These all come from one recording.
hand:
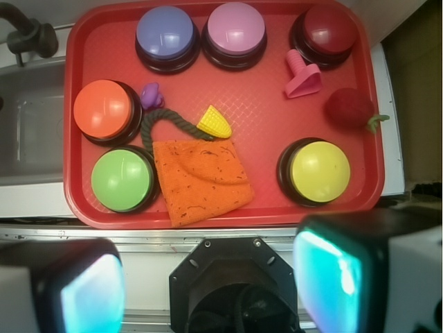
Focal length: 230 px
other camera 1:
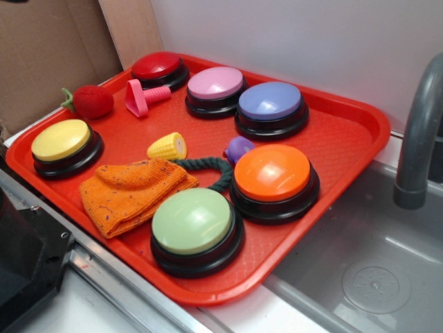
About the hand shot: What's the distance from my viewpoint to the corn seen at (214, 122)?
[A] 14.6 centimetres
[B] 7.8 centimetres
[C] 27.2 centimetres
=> [C] 27.2 centimetres
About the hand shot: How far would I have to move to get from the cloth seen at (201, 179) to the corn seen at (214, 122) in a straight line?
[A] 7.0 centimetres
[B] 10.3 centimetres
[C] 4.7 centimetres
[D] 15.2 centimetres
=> [A] 7.0 centimetres
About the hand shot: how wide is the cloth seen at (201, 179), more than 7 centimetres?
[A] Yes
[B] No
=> [A] Yes
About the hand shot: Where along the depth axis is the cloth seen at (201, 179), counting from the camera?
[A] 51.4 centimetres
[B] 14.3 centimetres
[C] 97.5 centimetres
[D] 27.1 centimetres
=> [D] 27.1 centimetres
